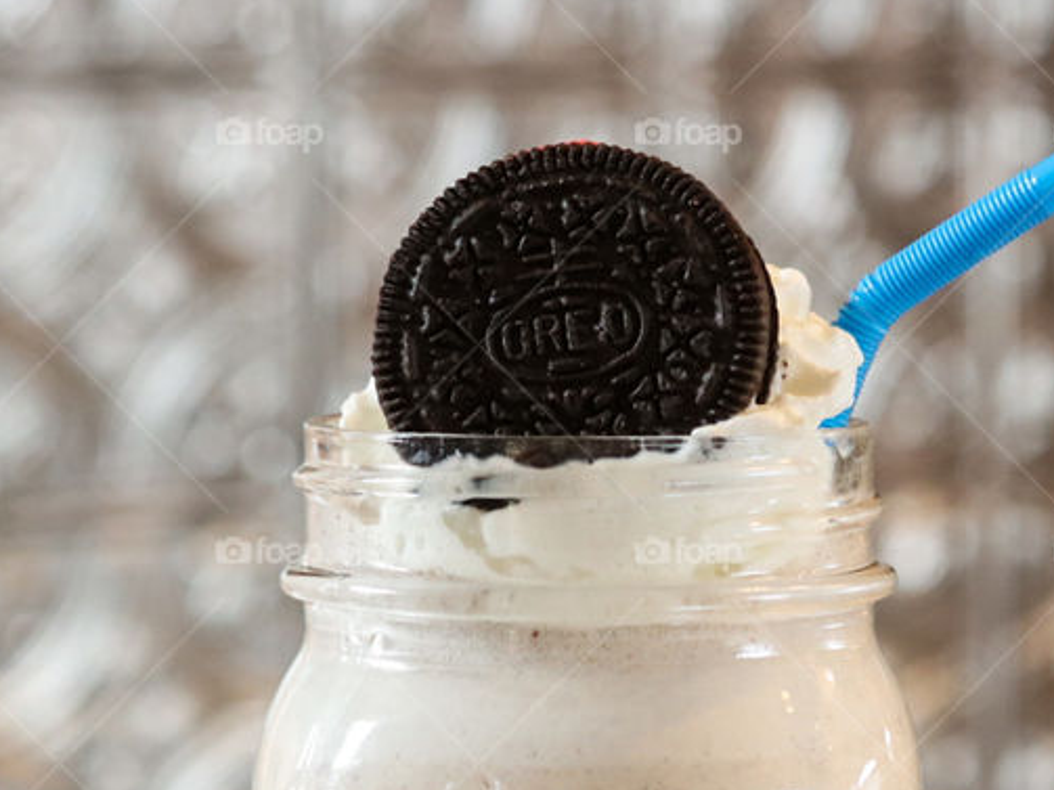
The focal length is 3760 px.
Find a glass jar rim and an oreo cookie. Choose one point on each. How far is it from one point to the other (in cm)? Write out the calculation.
Glass jar rim: pixel (560, 447), depth ≈ 43.3 cm
Oreo cookie: pixel (573, 302), depth ≈ 43.9 cm
Difference across the image ≈ 1.7 cm
Depth difference = 43.9 − 43.3 = 0.6 cm
Total distance = √(difference across the image² + depth difference²) = √(1.7² + 0.6²) = 1.8 cm
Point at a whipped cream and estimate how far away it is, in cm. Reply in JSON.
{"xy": [631, 491], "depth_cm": 43.5}
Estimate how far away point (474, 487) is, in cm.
43.8
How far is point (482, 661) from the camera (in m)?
0.446
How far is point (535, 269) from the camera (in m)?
0.439
